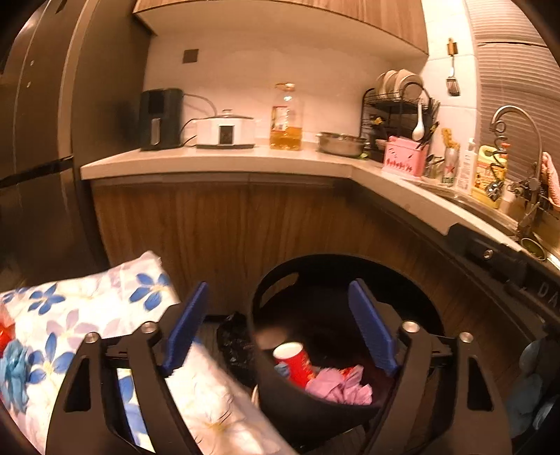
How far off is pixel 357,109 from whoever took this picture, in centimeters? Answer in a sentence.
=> The range from the camera to pixel 357,109 is 113 centimeters.
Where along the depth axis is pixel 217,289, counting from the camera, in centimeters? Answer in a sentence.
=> The distance between the lens and pixel 217,289 is 84 centimeters.
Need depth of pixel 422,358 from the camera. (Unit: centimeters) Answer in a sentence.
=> The distance from the camera to pixel 422,358 is 5 centimeters.
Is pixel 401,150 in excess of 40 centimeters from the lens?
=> yes
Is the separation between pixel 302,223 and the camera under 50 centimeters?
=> no
